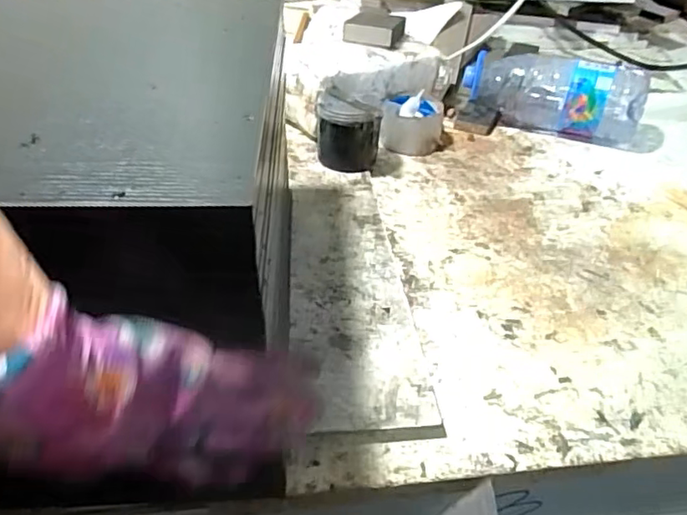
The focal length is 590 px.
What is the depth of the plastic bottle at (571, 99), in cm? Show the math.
Endpoints: (480, 78), (643, 112)
True size ≈ 24.0 cm
Size in pixels = √((643 - 480)² + (112 - 78)²) = 167 px
Distance from the camera = focal length · true size / size in pixels = 590 · 24.0 / 167 = 84.8 cm
